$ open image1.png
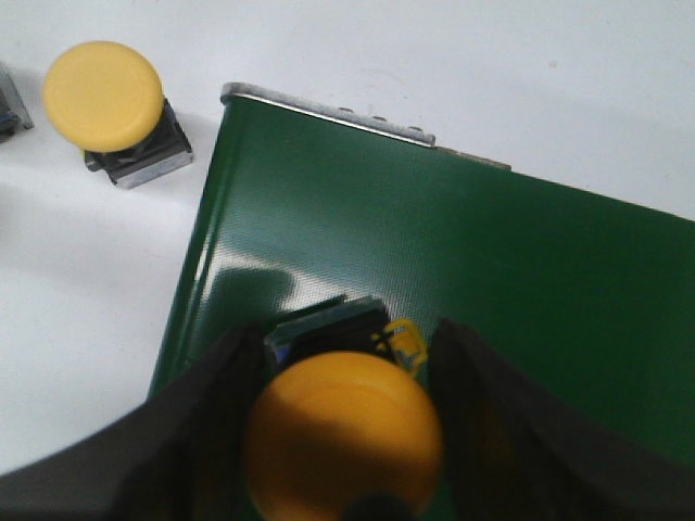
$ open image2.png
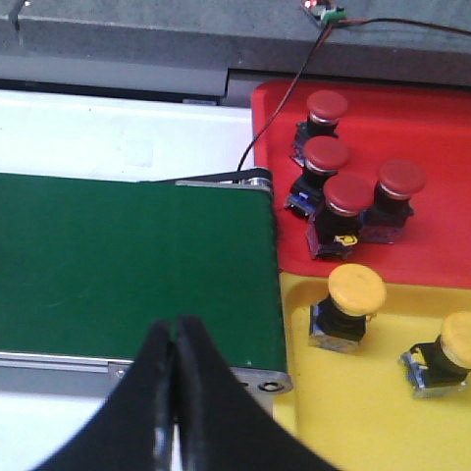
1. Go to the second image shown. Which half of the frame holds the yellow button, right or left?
Right.
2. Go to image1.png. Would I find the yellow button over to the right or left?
Left.
